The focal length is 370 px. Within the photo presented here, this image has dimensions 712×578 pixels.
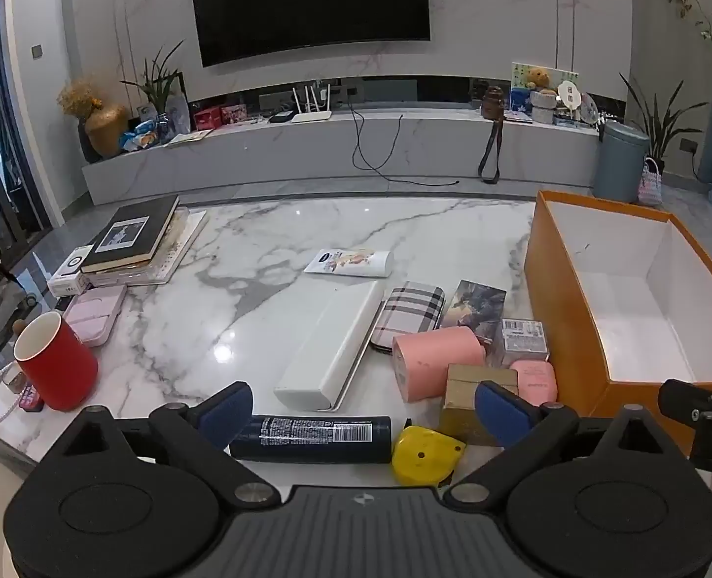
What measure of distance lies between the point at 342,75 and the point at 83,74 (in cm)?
181.3

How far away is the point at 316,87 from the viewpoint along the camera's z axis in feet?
5.592

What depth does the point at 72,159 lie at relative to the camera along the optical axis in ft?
6.304

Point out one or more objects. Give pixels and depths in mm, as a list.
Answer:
- long white case (332, 344): 335 mm
- pink cylinder (436, 363): 295 mm
- marble counter (312, 230): 582 mm
- plaid case (411, 314): 383 mm
- dark spray can (312, 437): 268 mm
- gold carton (460, 393): 260 mm

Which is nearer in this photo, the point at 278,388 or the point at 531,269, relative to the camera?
the point at 278,388

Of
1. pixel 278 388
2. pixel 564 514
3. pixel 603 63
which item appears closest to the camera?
pixel 564 514

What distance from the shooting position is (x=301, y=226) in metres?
0.597

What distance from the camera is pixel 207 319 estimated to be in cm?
43.5

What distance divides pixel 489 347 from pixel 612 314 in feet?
0.630

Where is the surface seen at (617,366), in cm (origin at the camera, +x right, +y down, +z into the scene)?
(28.4, 8.3, 32.0)

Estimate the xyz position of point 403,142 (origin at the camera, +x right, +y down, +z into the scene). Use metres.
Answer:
(0.221, -0.699, 1.647)

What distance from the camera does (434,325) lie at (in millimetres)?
375

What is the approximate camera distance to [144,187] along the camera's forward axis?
194.1 centimetres

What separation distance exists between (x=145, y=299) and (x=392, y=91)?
1719 millimetres

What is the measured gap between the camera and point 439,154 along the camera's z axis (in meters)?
1.664

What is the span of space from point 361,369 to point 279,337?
104 millimetres

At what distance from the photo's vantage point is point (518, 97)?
1603 millimetres

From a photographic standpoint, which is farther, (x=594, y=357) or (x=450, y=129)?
(x=450, y=129)
